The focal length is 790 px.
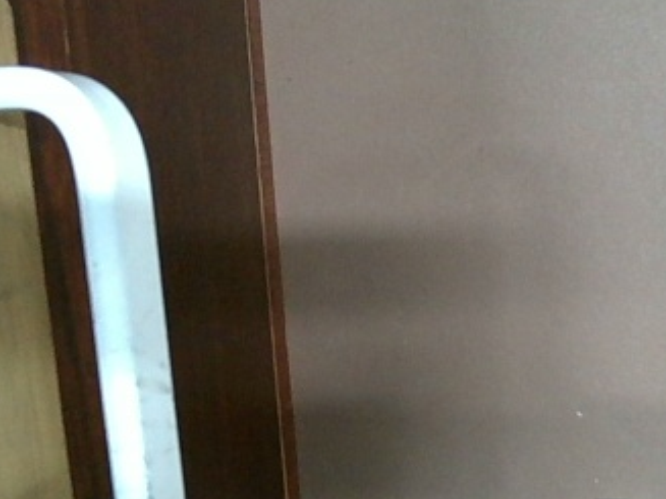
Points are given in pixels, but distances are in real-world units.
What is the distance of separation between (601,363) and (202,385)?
0.13m

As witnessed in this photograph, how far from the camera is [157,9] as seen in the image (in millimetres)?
224

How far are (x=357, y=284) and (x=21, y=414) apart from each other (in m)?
0.15

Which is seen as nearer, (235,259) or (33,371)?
(33,371)

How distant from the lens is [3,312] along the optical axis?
0.520ft

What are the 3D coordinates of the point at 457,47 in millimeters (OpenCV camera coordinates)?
(43, -69, 266)

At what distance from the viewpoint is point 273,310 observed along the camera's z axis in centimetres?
29.4

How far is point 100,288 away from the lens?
14.0 cm

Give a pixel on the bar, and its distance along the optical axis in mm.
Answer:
(129, 361), 140 mm

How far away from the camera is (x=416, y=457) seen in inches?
11.47

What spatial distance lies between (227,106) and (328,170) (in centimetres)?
4.6

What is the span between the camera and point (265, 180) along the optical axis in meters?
0.29

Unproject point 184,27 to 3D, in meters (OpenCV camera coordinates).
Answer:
(-0.043, -0.066, 0.238)

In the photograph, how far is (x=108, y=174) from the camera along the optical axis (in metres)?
0.14

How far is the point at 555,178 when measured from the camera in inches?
10.25

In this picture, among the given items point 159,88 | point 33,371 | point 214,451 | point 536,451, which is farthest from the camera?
point 536,451

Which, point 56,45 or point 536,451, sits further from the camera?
point 536,451

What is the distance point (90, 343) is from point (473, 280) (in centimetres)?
13.9
